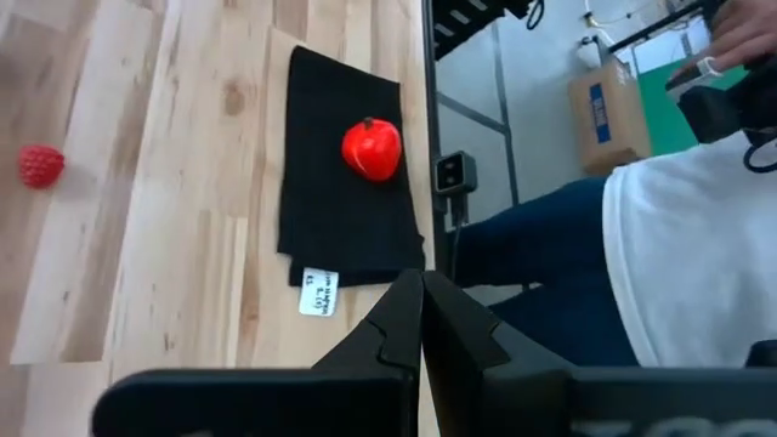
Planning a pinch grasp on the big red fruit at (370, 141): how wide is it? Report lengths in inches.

approximately 2.3 in

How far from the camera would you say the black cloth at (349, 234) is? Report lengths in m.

approximately 0.388 m

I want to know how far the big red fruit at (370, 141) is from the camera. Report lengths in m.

approximately 0.390 m

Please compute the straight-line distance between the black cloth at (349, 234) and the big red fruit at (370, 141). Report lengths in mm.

approximately 95 mm

